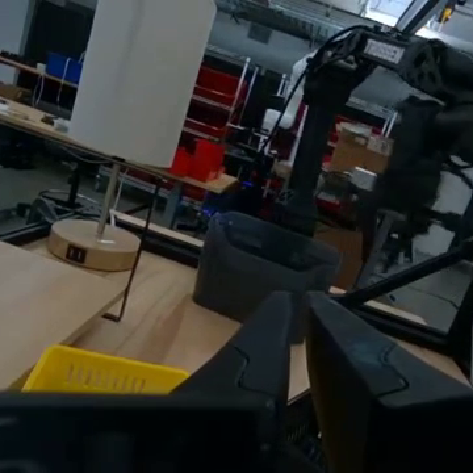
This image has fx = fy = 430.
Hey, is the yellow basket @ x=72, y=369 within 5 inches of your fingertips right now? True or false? False
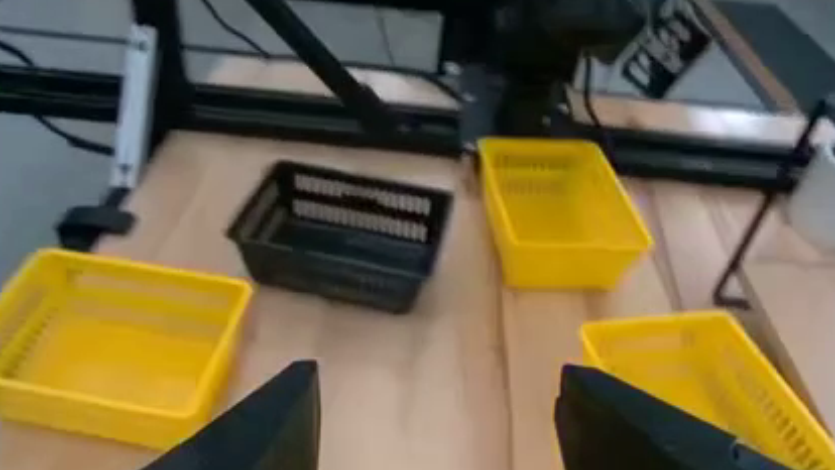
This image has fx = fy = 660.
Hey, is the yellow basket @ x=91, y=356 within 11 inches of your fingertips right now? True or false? False
